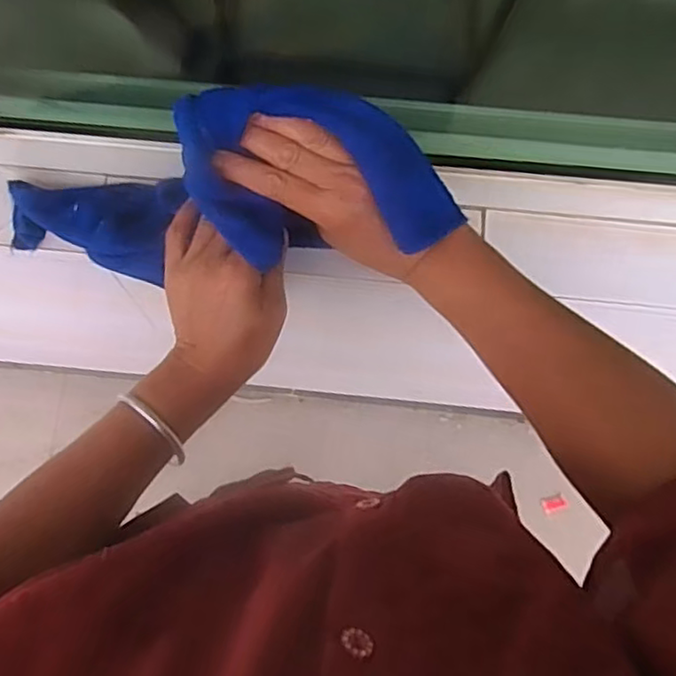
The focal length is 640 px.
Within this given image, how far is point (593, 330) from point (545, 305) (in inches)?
1.23

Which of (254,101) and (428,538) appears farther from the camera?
(254,101)

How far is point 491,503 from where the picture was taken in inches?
14.20

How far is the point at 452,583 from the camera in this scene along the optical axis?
0.283m

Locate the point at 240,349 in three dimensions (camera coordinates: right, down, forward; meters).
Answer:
(-0.069, 0.007, 0.440)

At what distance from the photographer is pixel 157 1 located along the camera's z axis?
1579 millimetres

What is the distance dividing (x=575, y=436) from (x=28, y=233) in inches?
17.42

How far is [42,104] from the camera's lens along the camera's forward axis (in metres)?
0.501

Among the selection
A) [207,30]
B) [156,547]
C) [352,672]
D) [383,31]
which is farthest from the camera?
[383,31]

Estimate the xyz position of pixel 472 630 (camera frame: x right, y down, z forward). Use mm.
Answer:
(49, 110, 261)

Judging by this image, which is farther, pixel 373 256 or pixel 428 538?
pixel 373 256

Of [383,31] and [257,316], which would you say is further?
[383,31]

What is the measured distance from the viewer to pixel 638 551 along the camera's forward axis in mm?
328

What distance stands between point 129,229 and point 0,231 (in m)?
0.129

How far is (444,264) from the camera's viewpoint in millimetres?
431

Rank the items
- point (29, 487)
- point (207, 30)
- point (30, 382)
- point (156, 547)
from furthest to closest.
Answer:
point (207, 30), point (30, 382), point (29, 487), point (156, 547)

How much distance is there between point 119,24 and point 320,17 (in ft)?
1.839

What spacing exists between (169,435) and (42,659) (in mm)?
193

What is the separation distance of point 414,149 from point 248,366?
187 mm

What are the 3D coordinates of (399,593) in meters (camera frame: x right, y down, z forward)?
(0.023, 0.102, 0.272)

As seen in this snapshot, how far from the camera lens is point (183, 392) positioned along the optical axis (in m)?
0.435

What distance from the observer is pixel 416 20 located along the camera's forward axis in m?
1.826

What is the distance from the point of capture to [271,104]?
392 mm
